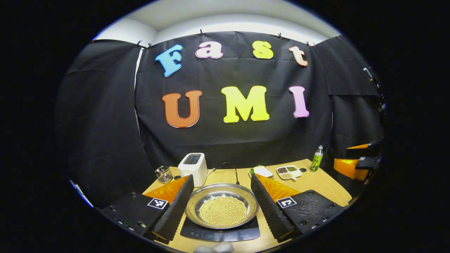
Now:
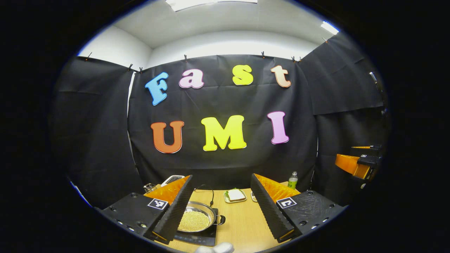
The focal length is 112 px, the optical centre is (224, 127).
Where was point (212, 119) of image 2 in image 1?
[233, 89]
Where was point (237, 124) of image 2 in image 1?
[260, 95]
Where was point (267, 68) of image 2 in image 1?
[285, 47]
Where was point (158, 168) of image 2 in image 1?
[170, 147]
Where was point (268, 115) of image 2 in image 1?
[290, 88]
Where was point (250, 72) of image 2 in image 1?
[270, 48]
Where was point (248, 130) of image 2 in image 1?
[271, 102]
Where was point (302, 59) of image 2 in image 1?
[316, 45]
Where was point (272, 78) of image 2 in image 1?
[291, 56]
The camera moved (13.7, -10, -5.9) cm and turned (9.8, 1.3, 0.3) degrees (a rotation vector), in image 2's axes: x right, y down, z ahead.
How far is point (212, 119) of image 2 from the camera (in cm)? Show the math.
Match in image 1: (233, 89)
Lens distortion: too large to triangulate
Depth by eye: about 81.3 cm
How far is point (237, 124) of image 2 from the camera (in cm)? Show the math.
Match in image 1: (260, 95)
Lens distortion: too large to triangulate
Depth by eye: about 81.2 cm
